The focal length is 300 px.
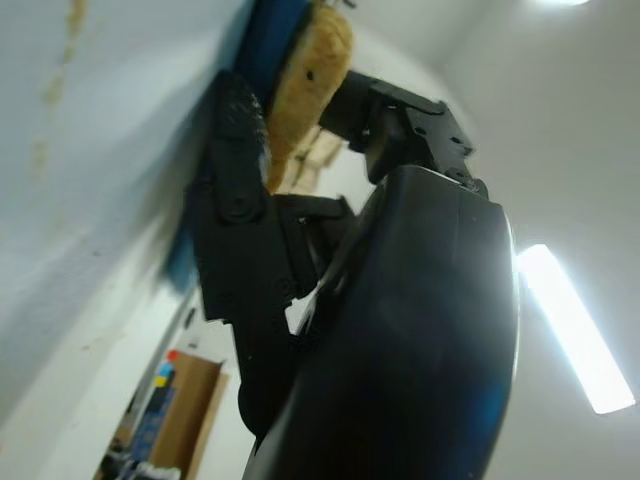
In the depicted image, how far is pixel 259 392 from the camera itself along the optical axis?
0.224 feet

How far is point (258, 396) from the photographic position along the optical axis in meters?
0.068

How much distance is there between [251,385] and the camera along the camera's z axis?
0.225 feet

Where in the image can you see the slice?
(305, 70)
